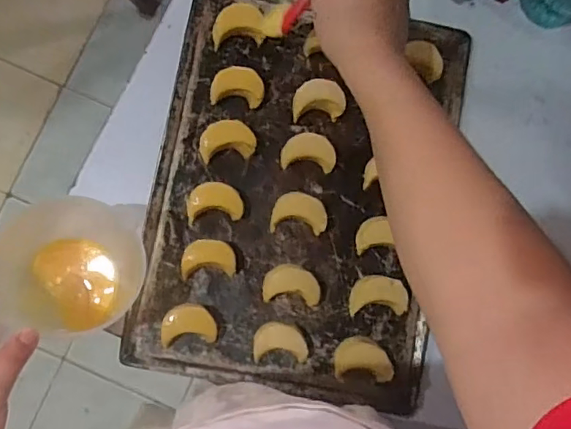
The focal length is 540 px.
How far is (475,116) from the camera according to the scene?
0.644 m

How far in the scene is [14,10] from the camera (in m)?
1.418

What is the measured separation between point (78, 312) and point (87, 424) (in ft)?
2.941

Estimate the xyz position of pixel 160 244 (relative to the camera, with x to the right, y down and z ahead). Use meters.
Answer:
(-0.140, 0.033, 0.603)

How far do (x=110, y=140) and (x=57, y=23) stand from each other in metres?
0.982

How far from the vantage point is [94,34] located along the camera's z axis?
4.733ft

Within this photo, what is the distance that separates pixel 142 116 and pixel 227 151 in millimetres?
119

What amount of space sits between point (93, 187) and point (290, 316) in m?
0.271

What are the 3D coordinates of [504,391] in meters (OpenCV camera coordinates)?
(0.124, 0.100, 0.303)

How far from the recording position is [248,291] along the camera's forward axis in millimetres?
614

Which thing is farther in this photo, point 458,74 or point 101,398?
point 101,398

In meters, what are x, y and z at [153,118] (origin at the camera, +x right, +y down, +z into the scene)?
(-0.160, -0.115, 0.651)

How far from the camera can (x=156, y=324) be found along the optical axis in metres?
0.593

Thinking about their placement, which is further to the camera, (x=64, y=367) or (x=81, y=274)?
(x=64, y=367)

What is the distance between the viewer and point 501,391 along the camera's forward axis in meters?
0.305

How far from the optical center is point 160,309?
59.6 centimetres

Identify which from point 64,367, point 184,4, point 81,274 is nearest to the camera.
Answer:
point 81,274

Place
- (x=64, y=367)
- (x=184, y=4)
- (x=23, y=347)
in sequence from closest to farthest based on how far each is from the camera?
(x=23, y=347)
(x=184, y=4)
(x=64, y=367)

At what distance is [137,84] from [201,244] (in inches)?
8.41

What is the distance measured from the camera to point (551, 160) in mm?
642

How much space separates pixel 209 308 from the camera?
599 mm

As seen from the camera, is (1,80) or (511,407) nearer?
(511,407)

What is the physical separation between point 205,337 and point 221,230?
0.388 ft
